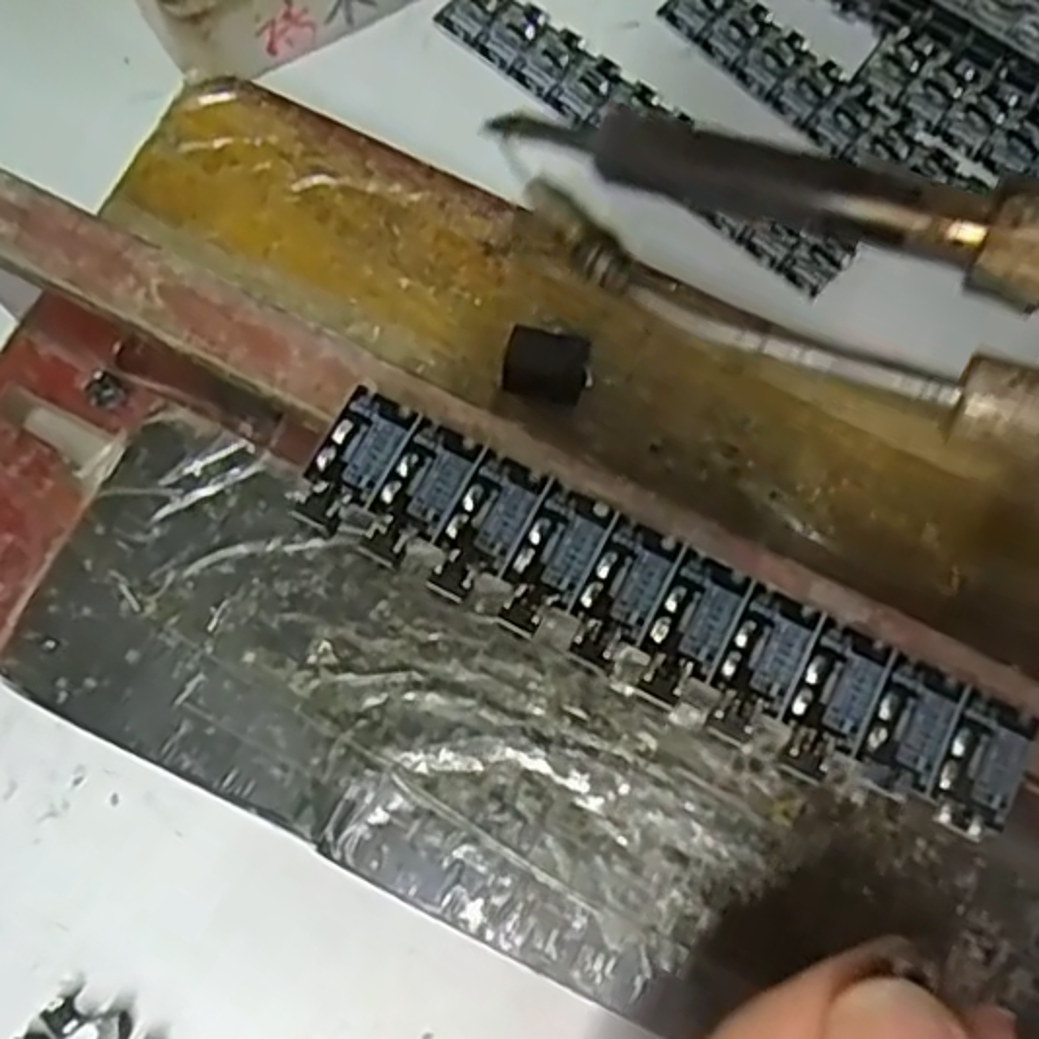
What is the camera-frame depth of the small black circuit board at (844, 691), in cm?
14.7
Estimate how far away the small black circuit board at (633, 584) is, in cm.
15.1
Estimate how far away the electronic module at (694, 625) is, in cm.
15.0
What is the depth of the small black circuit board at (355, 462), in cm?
15.6
